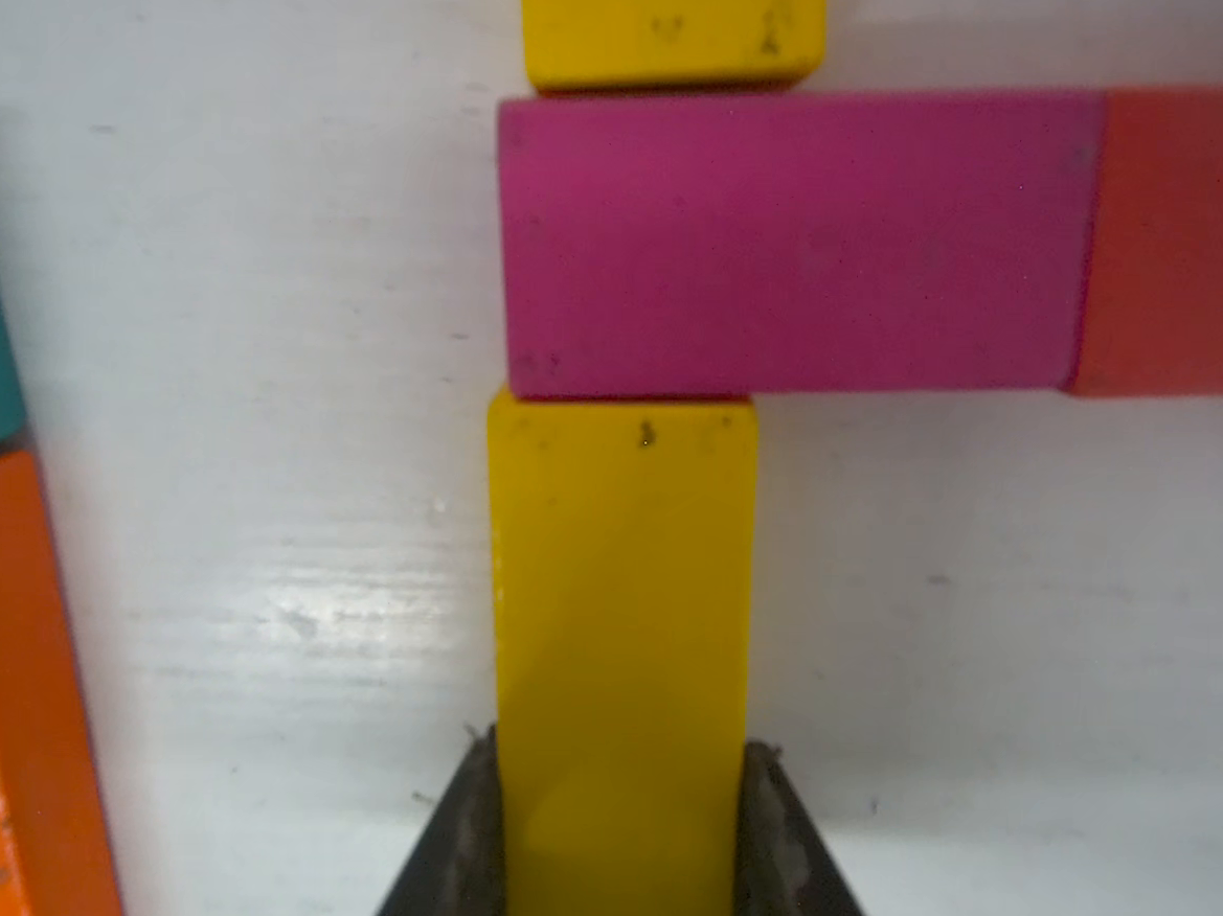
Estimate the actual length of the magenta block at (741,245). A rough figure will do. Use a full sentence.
The length of the magenta block at (741,245) is about 60mm.
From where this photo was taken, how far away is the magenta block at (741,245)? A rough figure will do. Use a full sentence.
The distance from the camera to the magenta block at (741,245) is 74mm.
